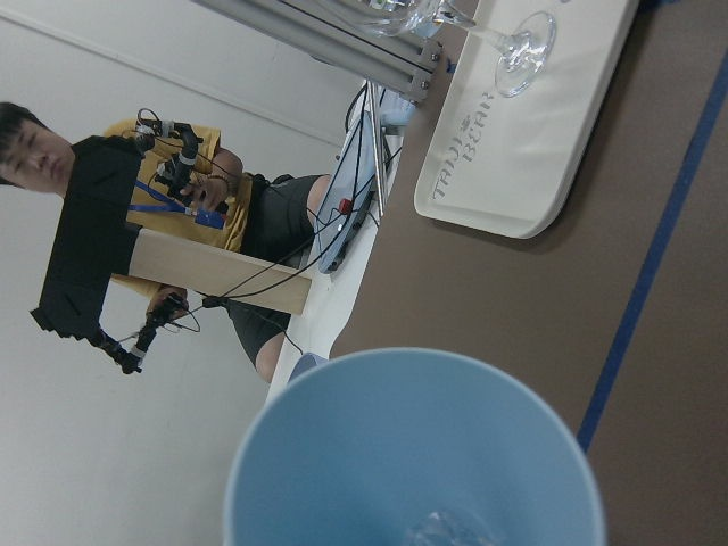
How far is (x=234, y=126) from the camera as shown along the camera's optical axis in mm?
2367

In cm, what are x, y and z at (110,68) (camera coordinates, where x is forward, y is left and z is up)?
(216.7, 104.2, 85.1)

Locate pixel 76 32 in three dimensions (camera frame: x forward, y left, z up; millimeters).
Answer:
(2102, 1149, 973)

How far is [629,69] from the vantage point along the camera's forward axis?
1.069ft

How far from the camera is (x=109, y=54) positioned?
7.065 feet

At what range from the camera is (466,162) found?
1.578 ft

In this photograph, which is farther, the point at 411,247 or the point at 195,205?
the point at 195,205

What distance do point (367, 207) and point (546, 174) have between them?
63.0cm

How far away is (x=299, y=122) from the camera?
245.0 cm

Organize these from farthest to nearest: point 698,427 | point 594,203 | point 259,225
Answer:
1. point 259,225
2. point 594,203
3. point 698,427

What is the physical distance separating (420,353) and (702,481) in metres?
0.145

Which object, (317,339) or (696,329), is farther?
(317,339)

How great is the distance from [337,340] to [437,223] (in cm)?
22.8

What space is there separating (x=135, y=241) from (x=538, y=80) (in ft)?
3.110

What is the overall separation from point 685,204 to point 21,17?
8.238 ft

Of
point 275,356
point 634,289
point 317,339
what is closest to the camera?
point 634,289

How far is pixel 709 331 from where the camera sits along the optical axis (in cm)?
23.8

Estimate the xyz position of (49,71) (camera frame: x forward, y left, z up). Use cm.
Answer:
(210.7, 126.1, 82.0)

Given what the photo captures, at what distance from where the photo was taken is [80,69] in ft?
7.008

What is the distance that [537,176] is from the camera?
1.244 ft

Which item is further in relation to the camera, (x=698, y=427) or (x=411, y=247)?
(x=411, y=247)

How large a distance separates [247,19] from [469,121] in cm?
24.9

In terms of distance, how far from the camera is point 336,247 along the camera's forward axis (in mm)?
1052
